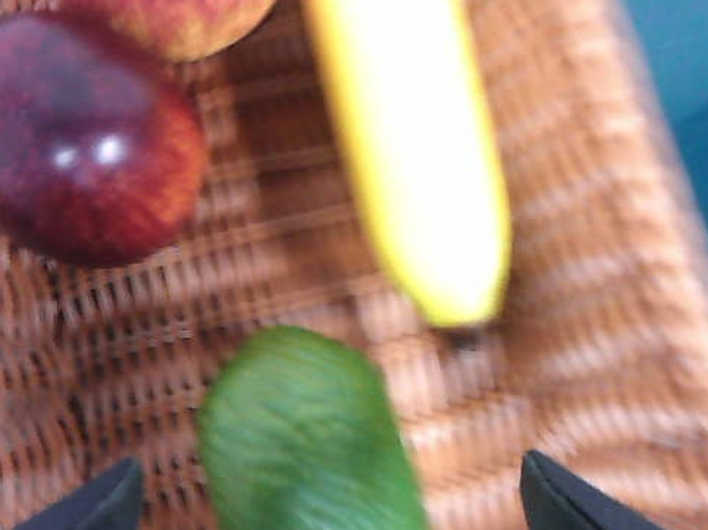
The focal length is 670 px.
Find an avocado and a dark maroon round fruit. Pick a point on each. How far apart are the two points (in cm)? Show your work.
Avocado: pixel (316, 501), depth ≈ 14.5 cm
Dark maroon round fruit: pixel (65, 135), depth ≈ 15.1 cm
Difference across the image ≈ 9.9 cm
Depth difference = 15.1 − 14.5 = 0.6 cm
Distance = √(difference across the image² + depth difference²) = √(9.9² + 0.6²) = 9.9 cm
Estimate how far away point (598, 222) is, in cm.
17.1
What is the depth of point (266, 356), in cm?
15.7
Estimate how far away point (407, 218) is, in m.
0.174
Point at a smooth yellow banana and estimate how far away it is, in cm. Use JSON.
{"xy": [413, 135], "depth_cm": 17.4}
